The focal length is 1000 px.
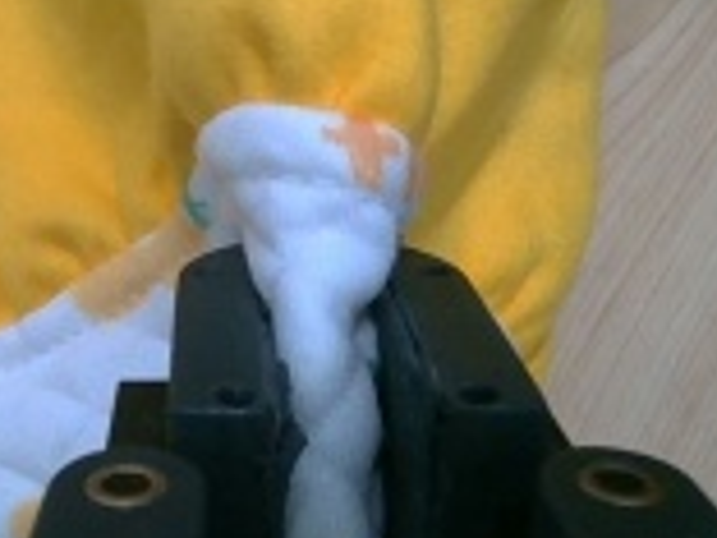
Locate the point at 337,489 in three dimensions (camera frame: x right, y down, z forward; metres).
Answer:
(-0.002, 0.019, 0.088)

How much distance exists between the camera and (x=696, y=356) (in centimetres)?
20.2

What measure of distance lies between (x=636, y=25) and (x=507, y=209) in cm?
11.9

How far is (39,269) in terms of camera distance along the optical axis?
0.13m

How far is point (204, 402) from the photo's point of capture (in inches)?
3.03

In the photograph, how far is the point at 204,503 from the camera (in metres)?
0.07

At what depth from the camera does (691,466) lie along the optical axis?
0.635 feet

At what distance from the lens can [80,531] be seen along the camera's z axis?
2.55 inches

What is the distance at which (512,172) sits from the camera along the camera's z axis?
0.415 feet

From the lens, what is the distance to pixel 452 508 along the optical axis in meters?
0.08

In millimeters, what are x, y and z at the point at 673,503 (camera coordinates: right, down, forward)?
(22, 17, 74)

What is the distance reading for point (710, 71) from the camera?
8.94 inches

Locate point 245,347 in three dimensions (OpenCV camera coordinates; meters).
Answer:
(-0.010, 0.007, 0.084)
